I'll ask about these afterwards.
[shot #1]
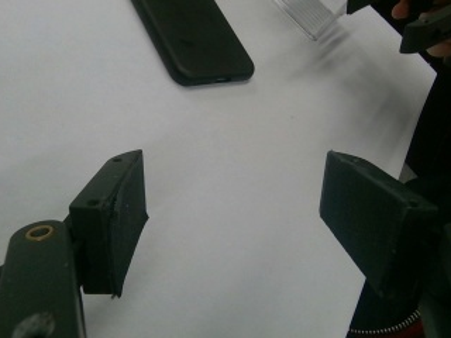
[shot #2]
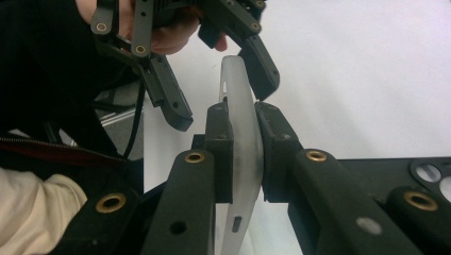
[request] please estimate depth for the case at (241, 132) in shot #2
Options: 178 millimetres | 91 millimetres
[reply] 91 millimetres
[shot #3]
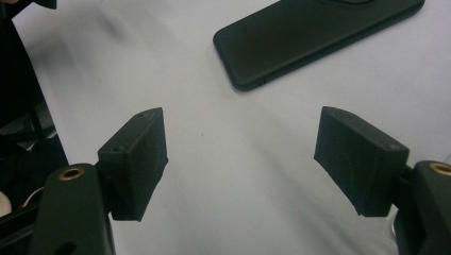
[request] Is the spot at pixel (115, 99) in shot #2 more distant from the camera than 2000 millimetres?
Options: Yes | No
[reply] No
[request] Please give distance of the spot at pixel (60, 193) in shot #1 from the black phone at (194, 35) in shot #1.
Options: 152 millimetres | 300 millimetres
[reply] 152 millimetres
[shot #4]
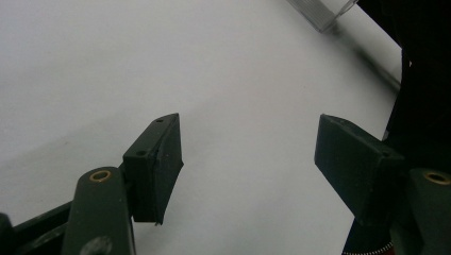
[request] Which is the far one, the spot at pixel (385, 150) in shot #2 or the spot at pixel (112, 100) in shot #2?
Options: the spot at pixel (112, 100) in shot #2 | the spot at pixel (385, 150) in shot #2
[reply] the spot at pixel (112, 100) in shot #2
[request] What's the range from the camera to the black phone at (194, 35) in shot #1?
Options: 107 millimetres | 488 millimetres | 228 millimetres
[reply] 228 millimetres
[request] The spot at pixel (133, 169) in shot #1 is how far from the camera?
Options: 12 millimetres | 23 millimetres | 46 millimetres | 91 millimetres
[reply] 91 millimetres
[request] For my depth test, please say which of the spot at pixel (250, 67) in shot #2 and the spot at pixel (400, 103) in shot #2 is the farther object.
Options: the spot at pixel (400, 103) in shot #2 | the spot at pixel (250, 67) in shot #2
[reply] the spot at pixel (400, 103) in shot #2
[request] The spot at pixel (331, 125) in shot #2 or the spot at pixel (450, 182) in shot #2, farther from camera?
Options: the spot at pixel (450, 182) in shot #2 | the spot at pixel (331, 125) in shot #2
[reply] the spot at pixel (331, 125) in shot #2
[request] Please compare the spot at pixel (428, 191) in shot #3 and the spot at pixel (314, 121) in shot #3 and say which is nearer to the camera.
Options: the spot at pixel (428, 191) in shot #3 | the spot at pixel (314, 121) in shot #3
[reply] the spot at pixel (428, 191) in shot #3
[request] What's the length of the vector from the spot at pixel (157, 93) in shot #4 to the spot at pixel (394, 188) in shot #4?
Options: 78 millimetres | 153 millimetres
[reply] 153 millimetres
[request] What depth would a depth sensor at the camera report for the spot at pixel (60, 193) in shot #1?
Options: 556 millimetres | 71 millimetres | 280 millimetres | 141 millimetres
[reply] 141 millimetres
